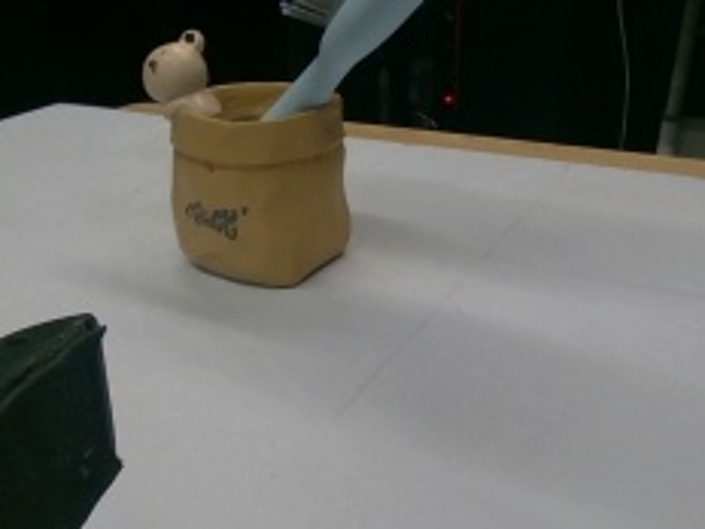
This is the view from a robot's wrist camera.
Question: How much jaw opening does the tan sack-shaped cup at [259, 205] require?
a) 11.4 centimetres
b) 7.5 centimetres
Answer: b

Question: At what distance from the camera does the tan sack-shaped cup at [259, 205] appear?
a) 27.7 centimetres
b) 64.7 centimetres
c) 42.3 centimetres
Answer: a

